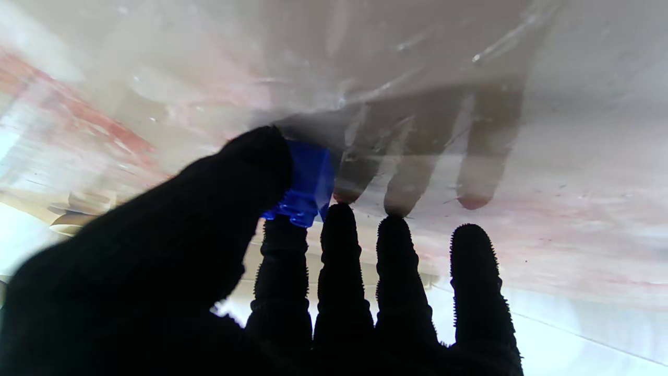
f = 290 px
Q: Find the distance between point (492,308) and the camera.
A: 0.112 metres.
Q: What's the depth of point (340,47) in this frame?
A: 0.062 metres.
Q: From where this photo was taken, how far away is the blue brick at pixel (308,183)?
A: 0.110 metres.
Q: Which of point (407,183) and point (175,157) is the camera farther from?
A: Point (175,157).
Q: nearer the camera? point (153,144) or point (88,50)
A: Point (88,50).
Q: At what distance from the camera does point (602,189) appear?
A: 0.091 metres.
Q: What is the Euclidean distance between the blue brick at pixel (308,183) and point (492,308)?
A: 0.088 metres.
